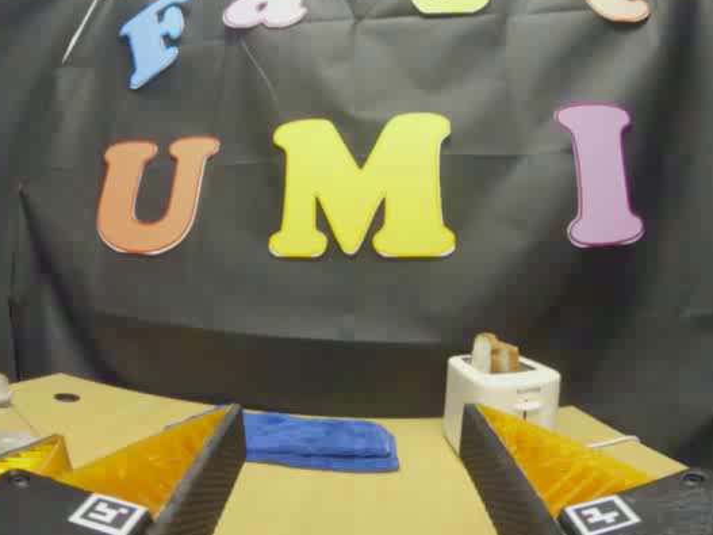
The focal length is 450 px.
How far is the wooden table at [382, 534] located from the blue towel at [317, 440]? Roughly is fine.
25 cm
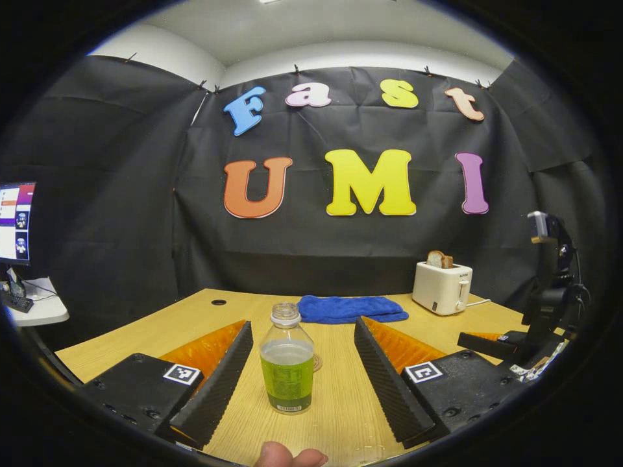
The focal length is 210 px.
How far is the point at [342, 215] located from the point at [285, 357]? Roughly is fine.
63 cm
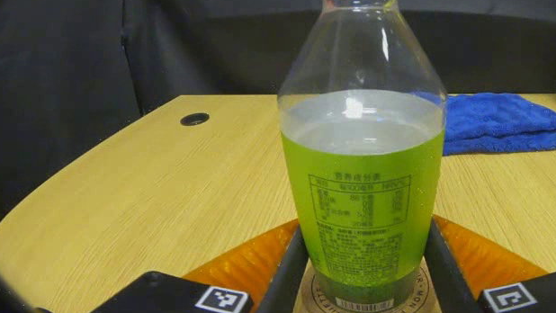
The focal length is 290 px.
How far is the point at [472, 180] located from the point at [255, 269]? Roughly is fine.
24 cm
